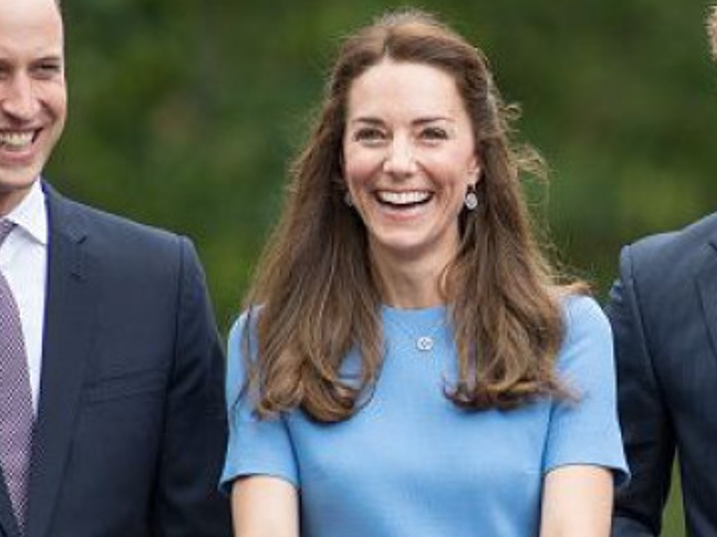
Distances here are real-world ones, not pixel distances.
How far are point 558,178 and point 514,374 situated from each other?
17386mm

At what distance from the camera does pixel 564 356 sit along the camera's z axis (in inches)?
527

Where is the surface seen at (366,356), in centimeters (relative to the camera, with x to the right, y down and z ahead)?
(1, 13, 1337)

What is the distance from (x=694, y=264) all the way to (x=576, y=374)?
28.0 inches

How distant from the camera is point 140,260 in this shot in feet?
46.8

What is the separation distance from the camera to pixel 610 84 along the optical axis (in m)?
32.3

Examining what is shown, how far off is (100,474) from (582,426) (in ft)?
3.18

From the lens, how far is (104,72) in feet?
95.0

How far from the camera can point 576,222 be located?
30.5 metres

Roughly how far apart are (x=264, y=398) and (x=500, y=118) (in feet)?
2.45

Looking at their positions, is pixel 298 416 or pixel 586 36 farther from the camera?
pixel 586 36

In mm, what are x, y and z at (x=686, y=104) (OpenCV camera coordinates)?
(1172, -586, 31978)

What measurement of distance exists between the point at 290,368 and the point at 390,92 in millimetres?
490

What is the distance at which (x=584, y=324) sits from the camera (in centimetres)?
1346

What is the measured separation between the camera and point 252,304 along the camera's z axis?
13.8 metres

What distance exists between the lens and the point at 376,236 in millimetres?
13493

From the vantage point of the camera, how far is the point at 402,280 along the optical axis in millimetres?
13617

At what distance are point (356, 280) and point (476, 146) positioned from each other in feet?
0.90

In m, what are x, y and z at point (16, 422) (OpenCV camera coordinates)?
(-0.53, 0.24, 13.84)

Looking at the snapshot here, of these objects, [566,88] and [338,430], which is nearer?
[338,430]

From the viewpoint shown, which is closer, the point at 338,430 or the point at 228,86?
the point at 338,430
